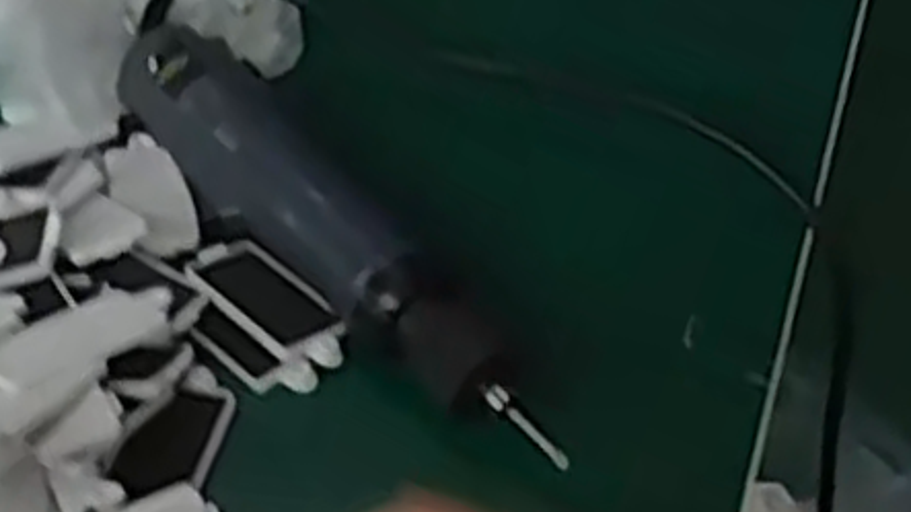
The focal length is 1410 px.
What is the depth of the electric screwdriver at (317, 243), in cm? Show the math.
Opposite edges: (142, 30), (562, 473)
True span across the view ≈ 22.3 cm
Span in the image = √((562 - 142)² + (473 - 30)²) = 610 px
Depth = focal length × true span / span in the image = 1410 × 22.3 / 610 = 51.5 cm
